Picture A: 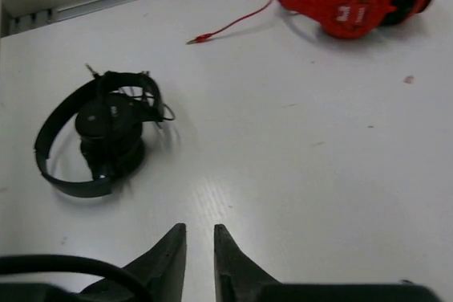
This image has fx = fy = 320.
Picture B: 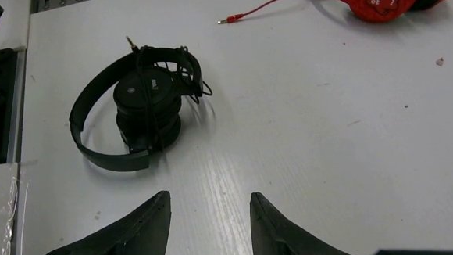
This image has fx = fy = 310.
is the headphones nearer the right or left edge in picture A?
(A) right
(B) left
(B) left
